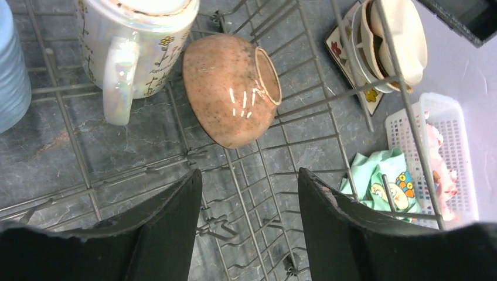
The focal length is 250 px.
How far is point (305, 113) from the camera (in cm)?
48.2
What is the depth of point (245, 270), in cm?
37.0
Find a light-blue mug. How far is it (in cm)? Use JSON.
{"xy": [14, 78], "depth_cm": 17.4}
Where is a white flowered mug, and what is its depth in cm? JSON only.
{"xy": [133, 30], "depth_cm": 17.0}
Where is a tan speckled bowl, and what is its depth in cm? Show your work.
Location: (230, 76)
Edge pixels: (210, 35), (255, 139)
Apparent span = sqrt((255 - 210)**2 + (139 - 35)**2) = 113 px
Actual span ~ 11.4 cm
Distance from the camera = focal length * actual span / apparent span = 250 * 11.4 / 113 = 25.2 cm
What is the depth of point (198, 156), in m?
0.349
